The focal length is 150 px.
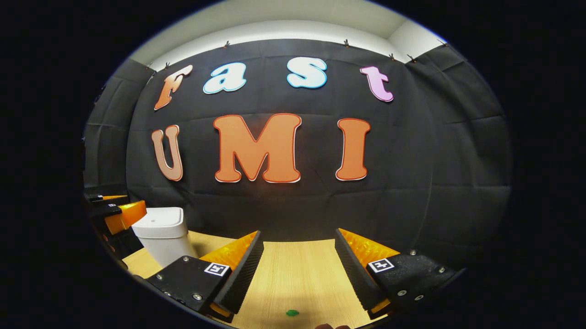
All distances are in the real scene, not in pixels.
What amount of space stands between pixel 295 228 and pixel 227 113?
647 mm

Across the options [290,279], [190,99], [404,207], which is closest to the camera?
[290,279]

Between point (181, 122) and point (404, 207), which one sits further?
point (404, 207)

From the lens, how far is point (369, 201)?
2.114 feet

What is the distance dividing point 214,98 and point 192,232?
0.79 m

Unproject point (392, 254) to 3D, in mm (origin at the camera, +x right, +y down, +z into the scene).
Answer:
(75, 74, 73)

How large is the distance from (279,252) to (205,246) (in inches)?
13.98

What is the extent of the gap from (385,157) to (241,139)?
26.33 inches

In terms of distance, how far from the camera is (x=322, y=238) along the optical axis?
0.65 m

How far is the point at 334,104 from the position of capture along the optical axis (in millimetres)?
567

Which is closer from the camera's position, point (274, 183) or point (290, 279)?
point (290, 279)

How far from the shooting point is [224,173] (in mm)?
550

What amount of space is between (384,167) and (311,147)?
392 mm

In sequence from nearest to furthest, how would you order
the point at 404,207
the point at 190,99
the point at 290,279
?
the point at 290,279 < the point at 190,99 < the point at 404,207

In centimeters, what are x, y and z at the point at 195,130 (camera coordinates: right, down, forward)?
(-43.3, -19.0, 51.9)

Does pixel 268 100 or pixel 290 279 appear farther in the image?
pixel 268 100

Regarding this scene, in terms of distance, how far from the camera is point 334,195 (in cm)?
61.7

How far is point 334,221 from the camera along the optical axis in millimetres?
639

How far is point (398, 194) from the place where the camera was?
63.0 cm

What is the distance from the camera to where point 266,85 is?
52.6 centimetres

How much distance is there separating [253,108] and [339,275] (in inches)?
31.56

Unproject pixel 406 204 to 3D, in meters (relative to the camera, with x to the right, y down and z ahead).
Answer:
(0.636, 0.227, 0.629)

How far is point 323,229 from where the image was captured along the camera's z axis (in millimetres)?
641
